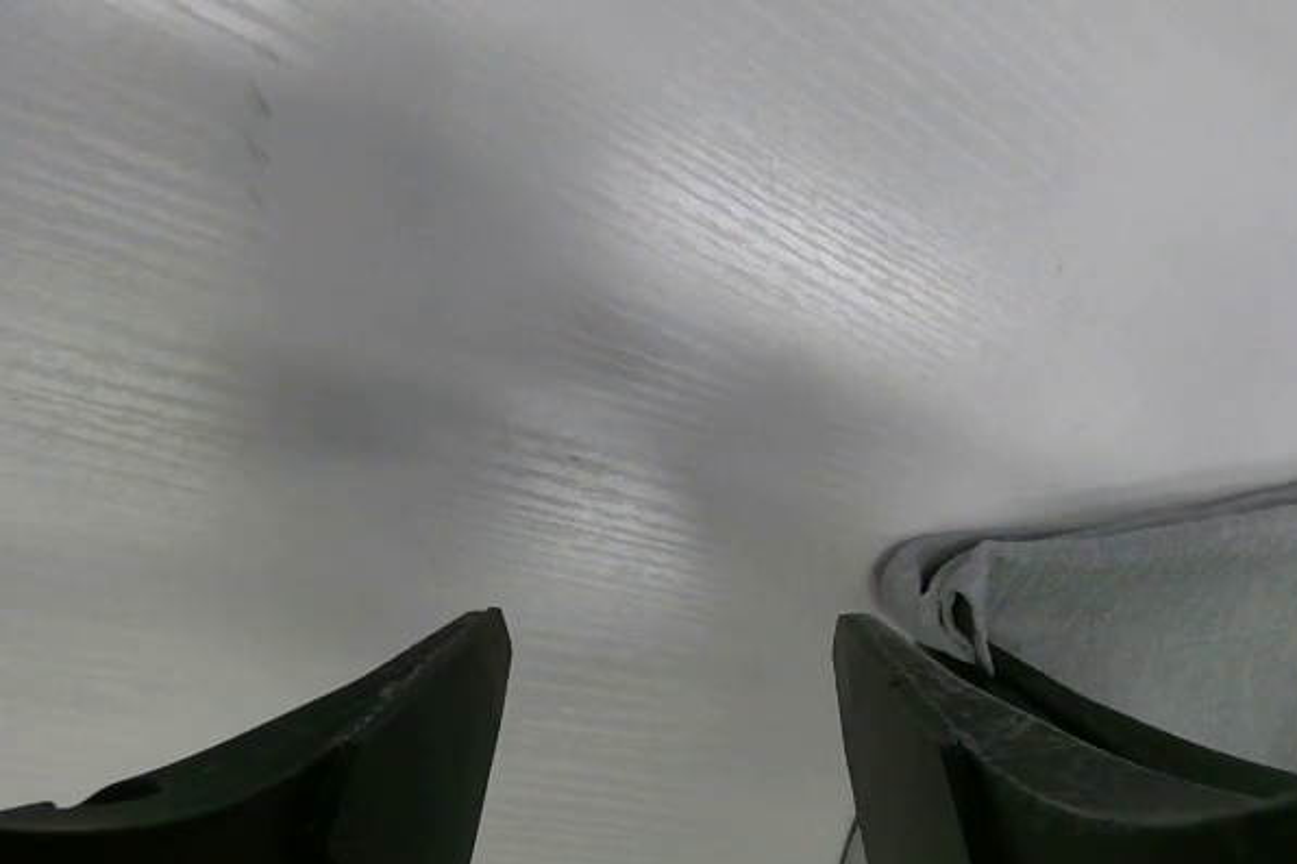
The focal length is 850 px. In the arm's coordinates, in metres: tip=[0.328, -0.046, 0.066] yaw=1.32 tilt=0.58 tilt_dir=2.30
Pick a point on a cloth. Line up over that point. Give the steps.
Cloth: pixel (1230, 621)
Spot straight below the gripper: (594, 513)
Error right in the picture ≈ 0.228 m
Error up in the picture ≈ -0.078 m
Picture right, in the arm's axes = (cos(yaw), sin(yaw)) = (cos(1.32), sin(1.32)) = (0.248, 0.969)
Picture up, in the arm's axes = (-sin(yaw), cos(yaw)) = (-0.969, 0.248)
Move = error right · picture right + error up · picture up = 0.228 · (0.248, 0.969) + (-0.078) · (-0.969, 0.248) = (0.132, 0.202) m
Goal = tip + move = (0.328, -0.046) + (0.132, 0.202) = (0.460, 0.156) m
Length of the move = √(0.132² + 0.202²) = 0.241 m
Already lined up (within 0.02 m)? 0.241 ≥ 0.02, so no
